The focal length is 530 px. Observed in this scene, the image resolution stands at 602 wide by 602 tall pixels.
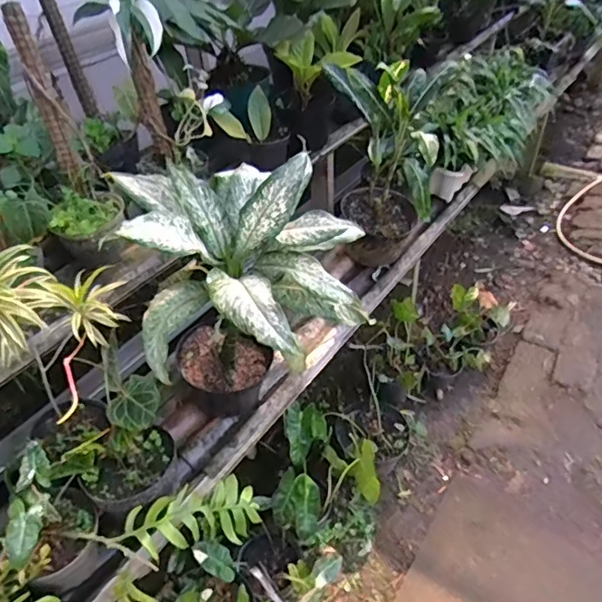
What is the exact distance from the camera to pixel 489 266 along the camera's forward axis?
8.620 ft

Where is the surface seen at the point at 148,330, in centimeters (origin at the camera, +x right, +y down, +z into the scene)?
(-27.3, 5.3, 94.6)

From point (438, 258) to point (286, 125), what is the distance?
51.10 inches

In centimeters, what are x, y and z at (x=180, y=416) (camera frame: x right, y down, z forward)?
(-29.8, 28.5, 130.6)

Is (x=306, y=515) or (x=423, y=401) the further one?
(x=423, y=401)

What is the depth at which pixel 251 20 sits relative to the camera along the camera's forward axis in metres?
1.70

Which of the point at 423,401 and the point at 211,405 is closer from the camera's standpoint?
the point at 211,405

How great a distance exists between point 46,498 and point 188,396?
454 mm

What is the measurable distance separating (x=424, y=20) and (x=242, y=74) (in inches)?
40.02

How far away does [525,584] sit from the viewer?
4.577 feet

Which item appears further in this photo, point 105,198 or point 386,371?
point 386,371

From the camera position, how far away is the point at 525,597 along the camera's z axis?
1.37 meters

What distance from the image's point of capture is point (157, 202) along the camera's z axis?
39.98 inches

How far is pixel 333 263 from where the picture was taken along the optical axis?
1.84 meters

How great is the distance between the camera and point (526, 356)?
79.53 inches

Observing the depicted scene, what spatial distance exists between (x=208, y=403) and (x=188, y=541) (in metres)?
0.39

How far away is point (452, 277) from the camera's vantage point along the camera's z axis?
8.676 feet

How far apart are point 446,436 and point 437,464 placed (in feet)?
0.35

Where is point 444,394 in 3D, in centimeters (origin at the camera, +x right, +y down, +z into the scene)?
(51.2, 33.5, 189.1)

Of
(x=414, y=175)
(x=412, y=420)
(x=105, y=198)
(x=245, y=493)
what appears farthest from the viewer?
(x=412, y=420)

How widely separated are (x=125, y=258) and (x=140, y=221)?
1.505 feet

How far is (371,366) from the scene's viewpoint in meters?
1.71

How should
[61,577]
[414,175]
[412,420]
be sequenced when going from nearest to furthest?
[61,577] → [414,175] → [412,420]
